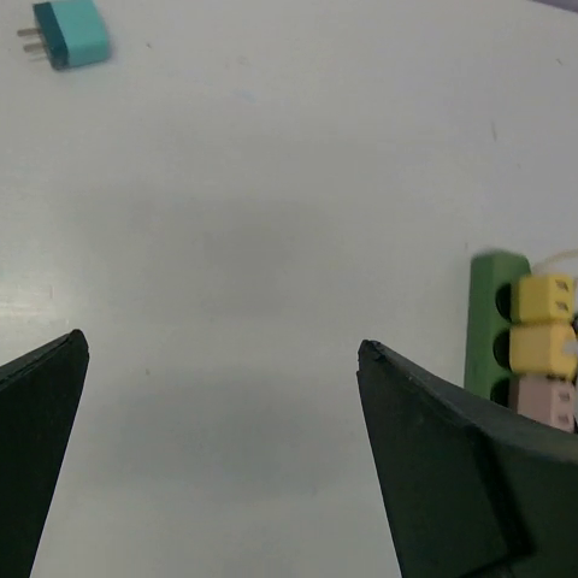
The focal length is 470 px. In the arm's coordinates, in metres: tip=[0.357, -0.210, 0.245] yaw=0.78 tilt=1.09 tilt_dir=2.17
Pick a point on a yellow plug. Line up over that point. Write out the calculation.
Yellow plug: at (543, 298)
Spot straight below the gripper: (135, 363)
Offset right in the picture ≈ 0.330 m
Offset up in the picture ≈ 0.060 m
Picture right, in the arm's axes = (cos(yaw), sin(yaw)) = (cos(0.78), sin(0.78)) = (0.711, 0.703)
Picture up, in the arm's axes = (-sin(yaw), cos(yaw)) = (-0.703, 0.711)
Move = offset right × picture right + offset up × picture up = 0.330 × (0.711, 0.703) + 0.060 × (-0.703, 0.711) = (0.192, 0.275) m
Target = tip + move = (0.357, -0.210) + (0.192, 0.275) = (0.549, 0.065) m
Distance to move = √(0.192² + 0.275²) = 0.335 m
Lined up already (within 0.02 m)? 0.335 ≥ 0.02, so no
